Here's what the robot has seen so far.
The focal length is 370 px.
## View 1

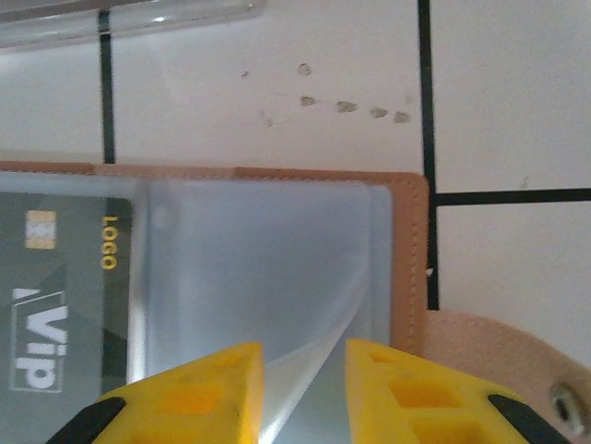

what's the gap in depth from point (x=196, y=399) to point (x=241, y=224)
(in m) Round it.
~0.03 m
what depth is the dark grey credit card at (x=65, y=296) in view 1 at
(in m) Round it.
~0.11 m
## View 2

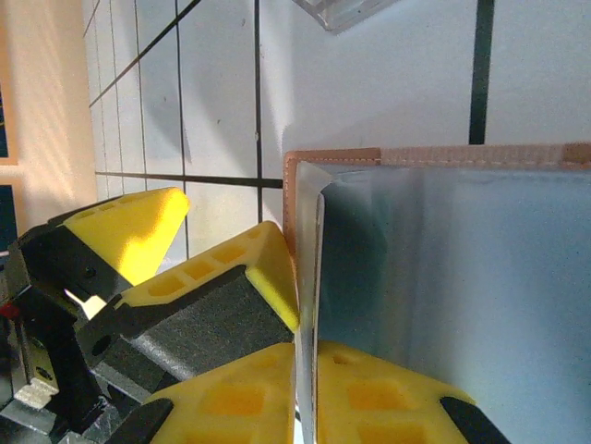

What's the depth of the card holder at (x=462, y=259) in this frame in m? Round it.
~0.08 m
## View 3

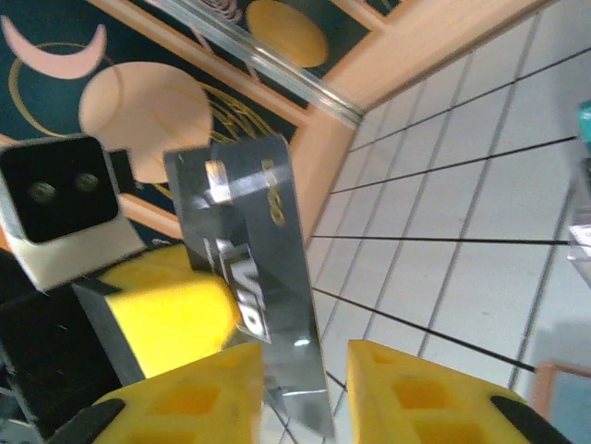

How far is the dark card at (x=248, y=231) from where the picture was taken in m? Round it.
~0.10 m
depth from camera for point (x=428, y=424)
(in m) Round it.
~0.06 m
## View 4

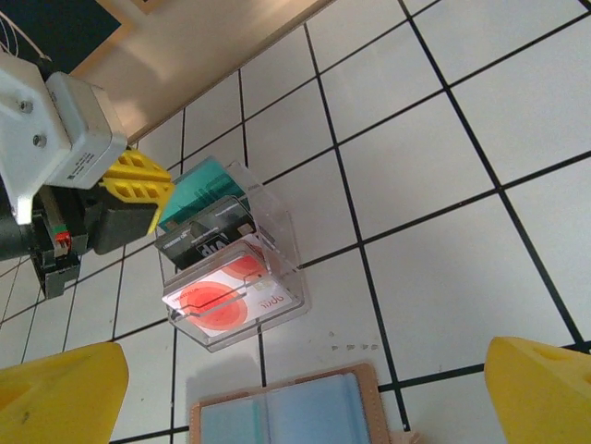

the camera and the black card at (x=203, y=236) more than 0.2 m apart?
yep
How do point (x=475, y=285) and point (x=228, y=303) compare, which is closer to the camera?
point (x=475, y=285)
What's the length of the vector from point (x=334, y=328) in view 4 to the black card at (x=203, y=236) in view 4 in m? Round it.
~0.12 m
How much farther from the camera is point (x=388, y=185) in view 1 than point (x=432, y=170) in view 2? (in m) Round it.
0.02 m
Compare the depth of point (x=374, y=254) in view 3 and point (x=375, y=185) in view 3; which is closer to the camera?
point (x=374, y=254) in view 3
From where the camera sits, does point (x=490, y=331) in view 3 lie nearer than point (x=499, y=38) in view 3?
yep
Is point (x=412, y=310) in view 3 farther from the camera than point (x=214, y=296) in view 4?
yep
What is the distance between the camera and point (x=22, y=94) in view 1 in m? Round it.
~0.12 m
